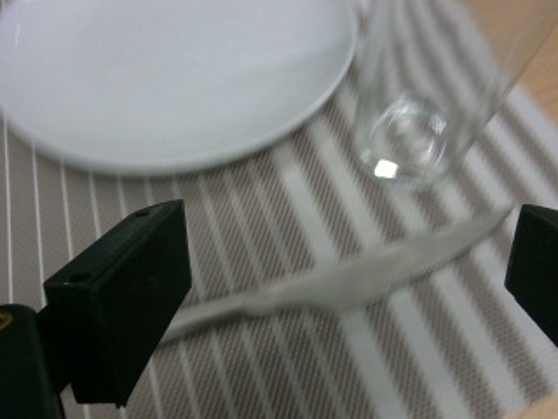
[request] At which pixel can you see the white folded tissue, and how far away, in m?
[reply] I can't tell, because I don't see any white folded tissue.
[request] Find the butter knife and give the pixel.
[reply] (337,278)
